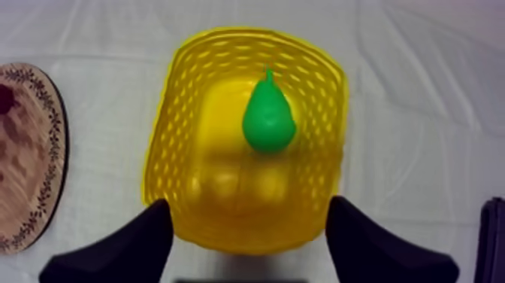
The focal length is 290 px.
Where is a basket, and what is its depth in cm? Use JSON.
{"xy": [169, 158], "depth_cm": 28.4}
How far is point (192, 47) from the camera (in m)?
0.268
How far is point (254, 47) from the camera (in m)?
0.299
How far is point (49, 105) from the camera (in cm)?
32.9
